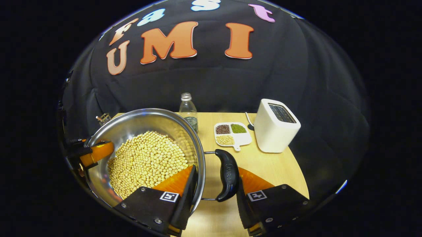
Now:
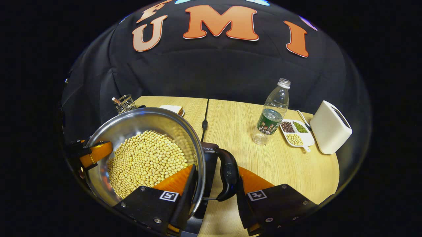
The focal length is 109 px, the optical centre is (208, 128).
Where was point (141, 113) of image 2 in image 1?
moved
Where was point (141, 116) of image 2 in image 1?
moved
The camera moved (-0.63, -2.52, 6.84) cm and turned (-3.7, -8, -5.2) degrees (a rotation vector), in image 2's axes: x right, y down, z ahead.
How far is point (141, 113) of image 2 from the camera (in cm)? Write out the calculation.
In image 1: it moved, so can't triangulate
Estimated depth ≈ 20.2 cm
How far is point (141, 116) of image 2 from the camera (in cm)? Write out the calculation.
In image 1: it moved, so can't triangulate
Estimated depth ≈ 20.7 cm
